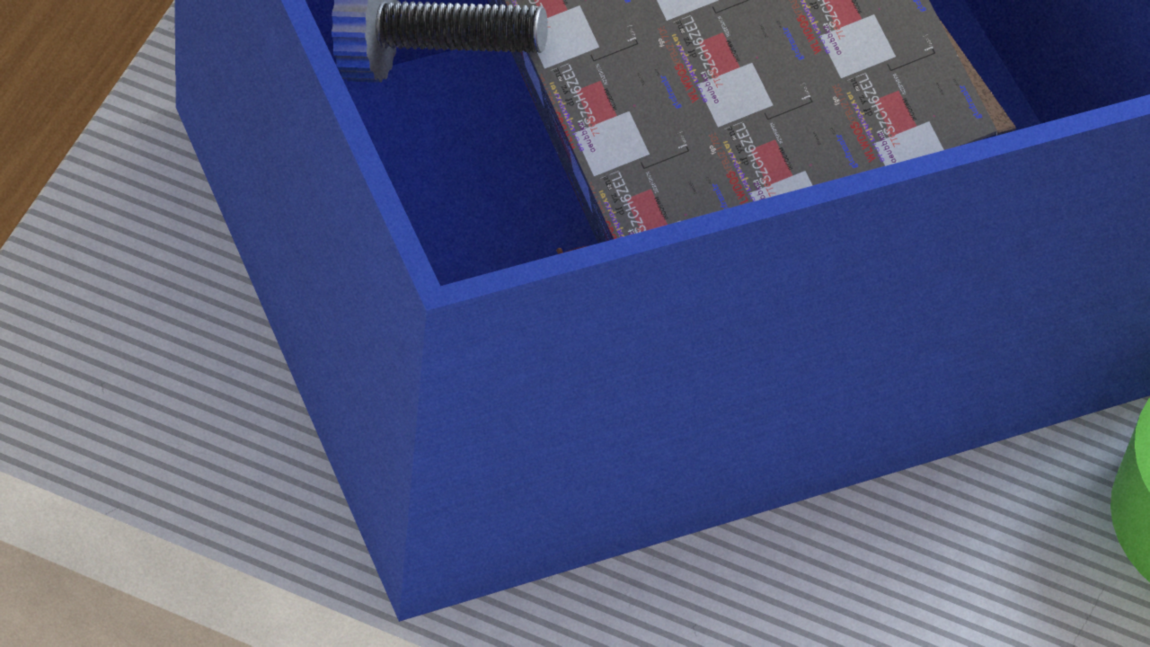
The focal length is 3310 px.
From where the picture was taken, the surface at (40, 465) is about 1.4 meters away.
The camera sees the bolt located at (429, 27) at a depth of 1.4 meters.
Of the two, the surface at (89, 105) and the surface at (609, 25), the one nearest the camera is the surface at (609, 25).
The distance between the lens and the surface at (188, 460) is 1.4 meters.
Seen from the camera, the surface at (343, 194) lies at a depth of 1.3 meters.
